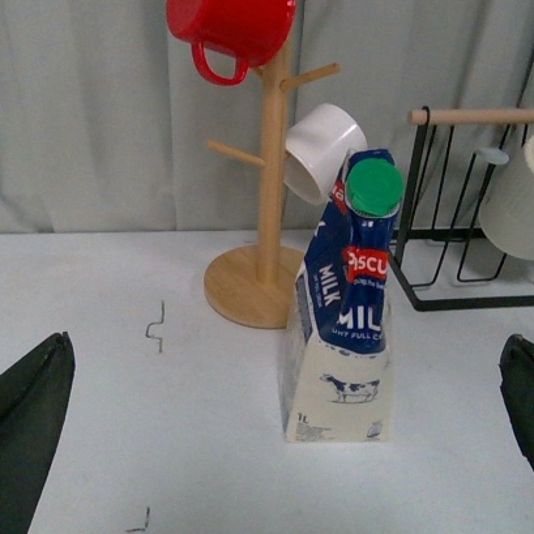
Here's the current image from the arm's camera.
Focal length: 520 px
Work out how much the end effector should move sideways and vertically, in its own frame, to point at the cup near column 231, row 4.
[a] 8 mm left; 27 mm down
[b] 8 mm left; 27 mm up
[b]
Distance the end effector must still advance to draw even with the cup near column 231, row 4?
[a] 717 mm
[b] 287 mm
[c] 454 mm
[b]
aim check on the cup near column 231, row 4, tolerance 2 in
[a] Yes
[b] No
[a]
